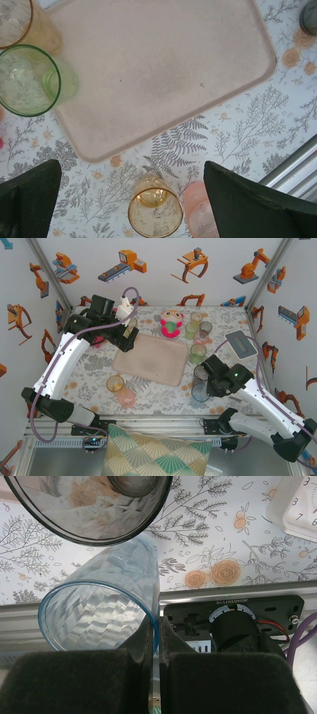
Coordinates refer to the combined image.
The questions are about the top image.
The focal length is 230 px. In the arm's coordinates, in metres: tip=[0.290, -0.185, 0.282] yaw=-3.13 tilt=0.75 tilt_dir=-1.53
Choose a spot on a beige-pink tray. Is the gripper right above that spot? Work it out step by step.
Beige-pink tray: pixel (167, 58)
Going straight down, the gripper lands at: (137, 128)
Gap right in the picture ≈ 0.052 m
Gap up in the picture ≈ 0.119 m
Picture right, in the arm's axes = (cos(yaw), sin(yaw)) = (cos(-3.13), sin(-3.13)) = (-1.000, -0.012)
Picture up, in the arm's axes = (-sin(yaw), cos(yaw)) = (0.012, -1.000)
Move = gap right * picture right + gap up * picture up = 0.052 * (-1.000, -0.012) + 0.119 * (0.012, -1.000) = (-0.051, -0.120) m
Goal = tip + move = (0.290, -0.185) + (-0.051, -0.120) = (0.239, -0.305) m
Distance to move = sqrt((-0.051)^2 + (-0.120)^2) = 0.130 m
Lined up (within 0.02 m)? 0.130 >= 0.02, so no
